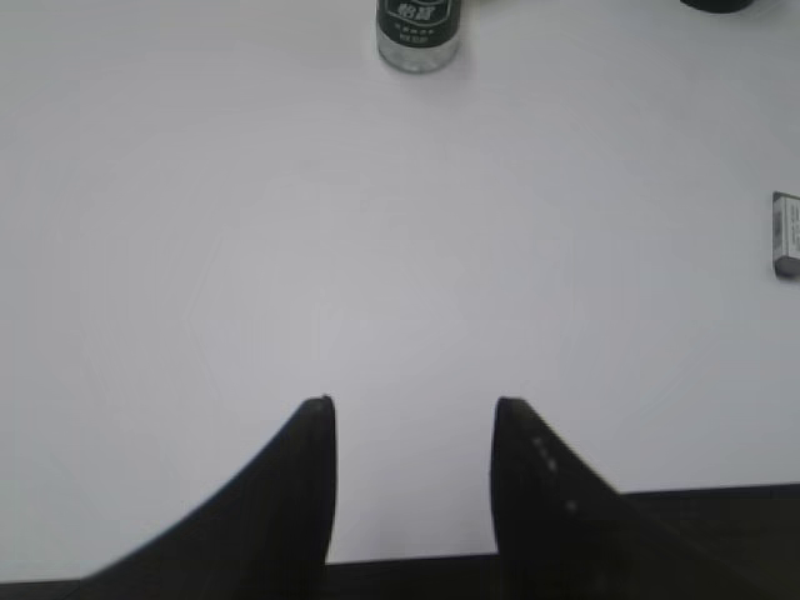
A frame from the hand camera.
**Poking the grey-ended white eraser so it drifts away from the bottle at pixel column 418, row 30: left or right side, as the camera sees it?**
Left.

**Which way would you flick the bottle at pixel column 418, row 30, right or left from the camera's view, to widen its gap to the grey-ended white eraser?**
Left.

